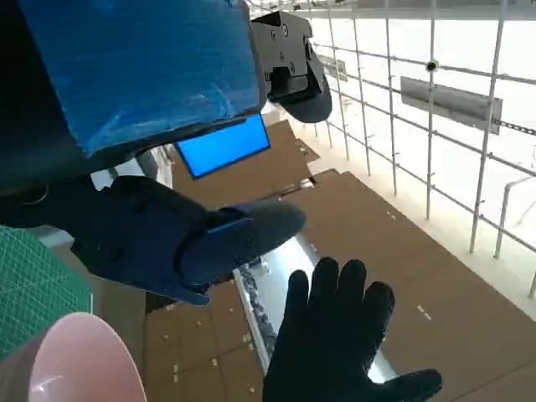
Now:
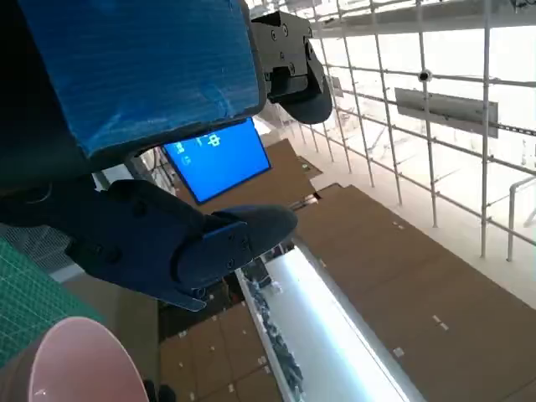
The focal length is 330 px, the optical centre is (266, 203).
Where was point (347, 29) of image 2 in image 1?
[357, 11]
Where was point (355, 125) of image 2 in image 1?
[357, 111]
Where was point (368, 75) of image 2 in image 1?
[374, 61]
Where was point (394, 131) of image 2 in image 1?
[395, 120]
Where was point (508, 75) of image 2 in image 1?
[518, 72]
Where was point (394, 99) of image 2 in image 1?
[398, 87]
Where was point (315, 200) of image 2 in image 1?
[310, 184]
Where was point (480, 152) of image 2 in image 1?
[479, 149]
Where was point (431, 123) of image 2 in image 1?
[434, 115]
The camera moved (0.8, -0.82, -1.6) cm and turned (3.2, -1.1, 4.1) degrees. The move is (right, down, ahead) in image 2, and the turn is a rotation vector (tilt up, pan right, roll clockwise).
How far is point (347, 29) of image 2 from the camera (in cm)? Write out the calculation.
Same point in image 1: (357, 11)
Lens distortion: small
With the camera's turn undone = (357, 11) rotated by (-3.2, 1.1, -4.1) degrees = (348, 28)
Shift in x = 348 - 347 = 1 px, too small to triangulate
Depth: about 344.5 cm
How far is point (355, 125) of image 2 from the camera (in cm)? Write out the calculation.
Same point in image 1: (357, 111)
Lens distortion: small
With the camera's turn undone = (357, 111) rotated by (-3.2, 1.1, -4.1) degrees = (356, 124)
Shift in x = 356 - 355 = 1 px, too small to triangulate
Depth: about 421.4 cm
